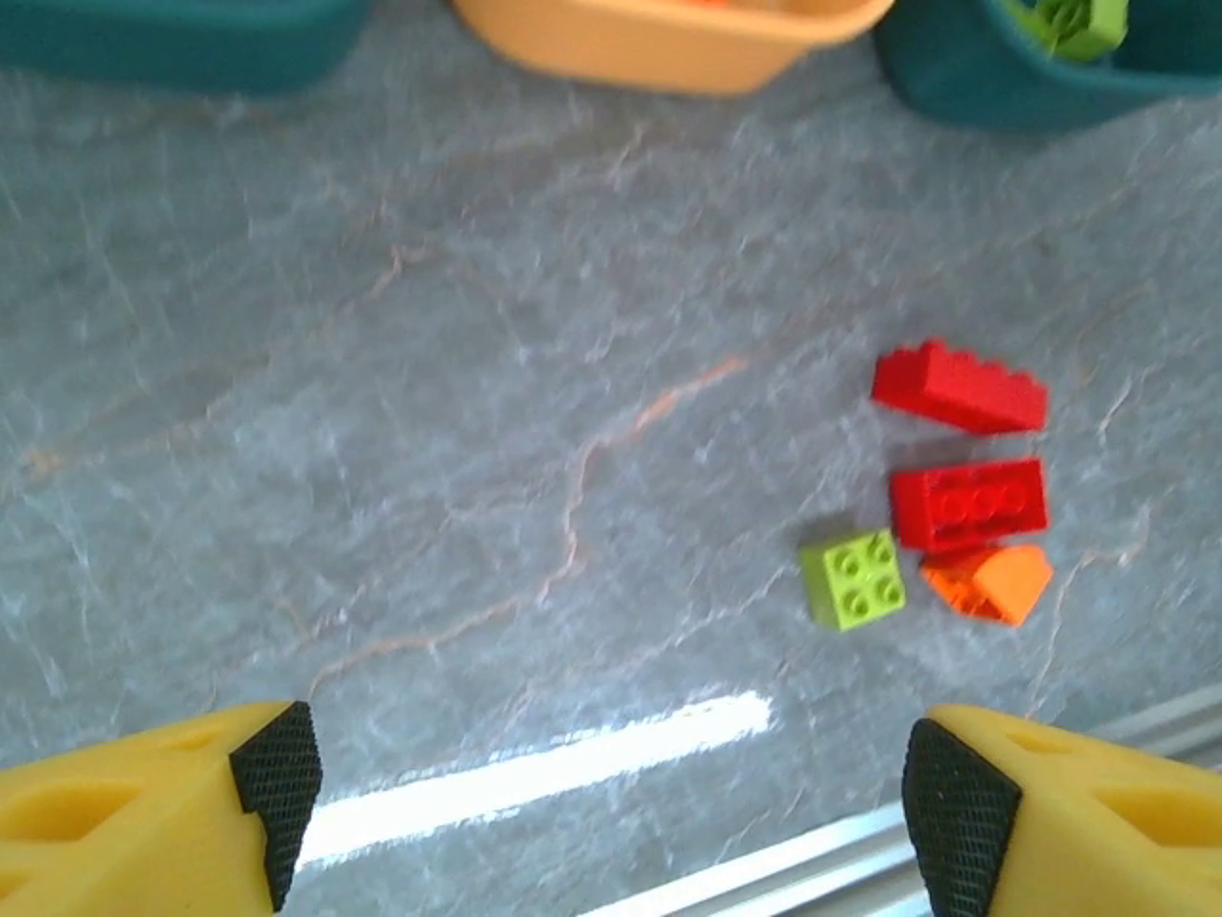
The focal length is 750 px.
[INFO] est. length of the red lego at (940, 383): 72 mm.
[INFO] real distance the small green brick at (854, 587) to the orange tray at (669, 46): 204 mm.
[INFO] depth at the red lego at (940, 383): 291 mm.
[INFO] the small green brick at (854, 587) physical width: 36 mm.
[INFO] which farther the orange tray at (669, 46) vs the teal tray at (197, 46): The orange tray.
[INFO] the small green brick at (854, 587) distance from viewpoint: 289 mm.
